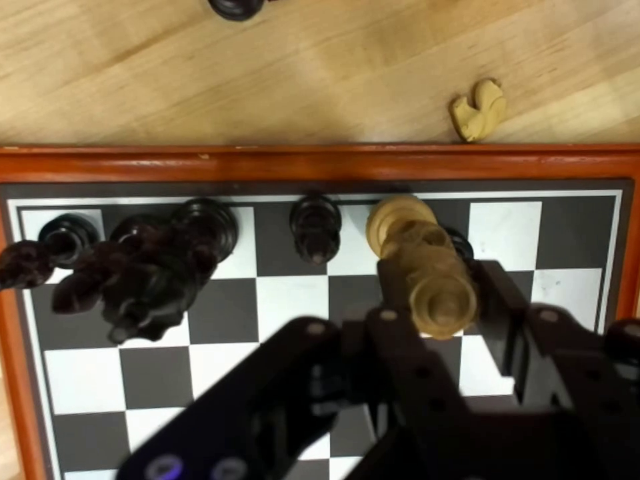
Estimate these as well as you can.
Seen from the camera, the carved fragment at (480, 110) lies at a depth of 26 centimetres.
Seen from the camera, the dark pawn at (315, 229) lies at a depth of 22 centimetres.
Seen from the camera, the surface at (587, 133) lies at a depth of 28 centimetres.
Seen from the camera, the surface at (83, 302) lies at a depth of 19 centimetres.
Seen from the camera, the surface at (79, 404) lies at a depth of 29 centimetres.
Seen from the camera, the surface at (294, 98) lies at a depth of 27 centimetres.
